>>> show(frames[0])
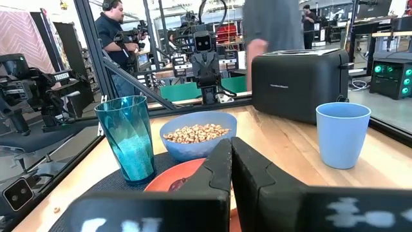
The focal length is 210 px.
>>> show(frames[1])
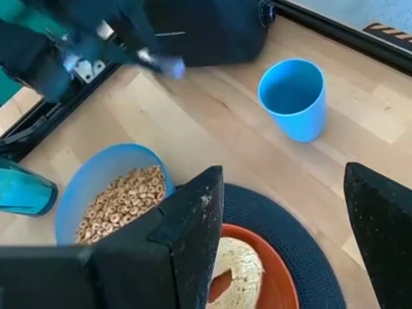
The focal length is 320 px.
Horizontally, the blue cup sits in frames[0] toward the right.
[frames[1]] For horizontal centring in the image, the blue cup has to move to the left.
